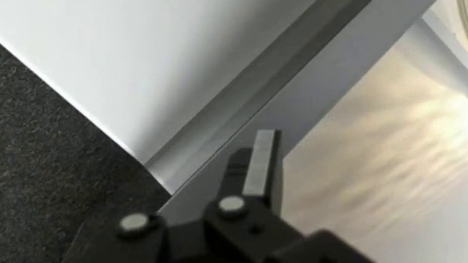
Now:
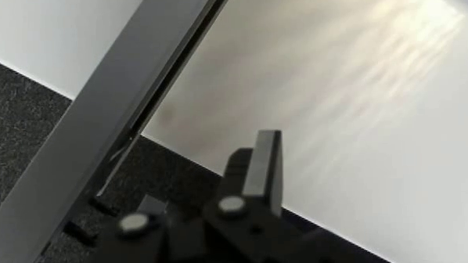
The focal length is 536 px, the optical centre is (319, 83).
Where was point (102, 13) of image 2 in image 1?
[159, 57]
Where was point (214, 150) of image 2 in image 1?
hidden
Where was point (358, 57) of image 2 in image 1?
[390, 152]
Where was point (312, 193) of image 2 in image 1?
out of view
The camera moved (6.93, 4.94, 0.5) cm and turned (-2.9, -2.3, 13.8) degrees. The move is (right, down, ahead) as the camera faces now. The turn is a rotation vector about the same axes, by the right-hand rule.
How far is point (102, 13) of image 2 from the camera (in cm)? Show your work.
In image 1: (159, 57)
Lens distortion: small
With the camera's turn undone = (159, 57) rotated by (2.9, 2.3, -13.8) degrees = (177, 66)
Disparity in x = 177 − 102 = 75 px
Pixels from centre = 177 − 319 = -142 px
Depth = (focal length × move right − pixels from centre × move ahead) / disparity = (536 × 6.93 − (-142) × 0.5) / 75 = (3714.48 − (-71)) / 75 = 3785.48 / 75 = 50.5 cm
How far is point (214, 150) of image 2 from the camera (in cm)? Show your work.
In image 1: hidden, so can't triangulate
Depth by eye ≈ 53.0 cm
